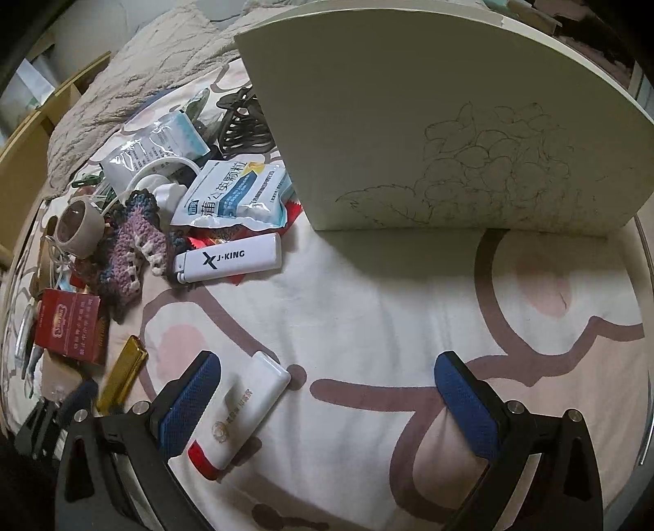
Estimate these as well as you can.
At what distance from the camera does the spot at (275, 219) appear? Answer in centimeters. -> 14.3 centimeters
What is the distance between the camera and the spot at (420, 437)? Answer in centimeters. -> 9.6 centimeters
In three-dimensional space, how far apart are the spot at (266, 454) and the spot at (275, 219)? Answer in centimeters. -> 13.1 centimeters
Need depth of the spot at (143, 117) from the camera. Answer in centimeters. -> 32.0 centimeters
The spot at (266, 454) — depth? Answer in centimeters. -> 10.3 centimeters
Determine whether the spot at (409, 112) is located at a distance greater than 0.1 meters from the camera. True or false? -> false
